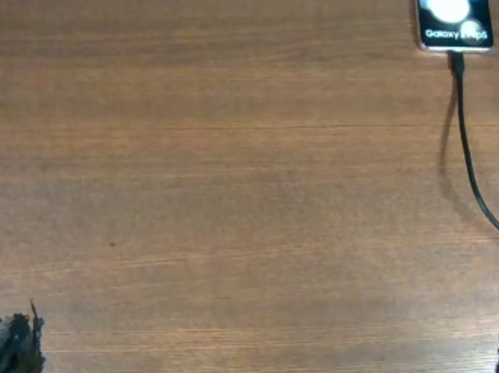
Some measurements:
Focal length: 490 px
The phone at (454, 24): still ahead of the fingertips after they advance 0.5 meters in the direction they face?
No.
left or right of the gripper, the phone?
Looks like right.
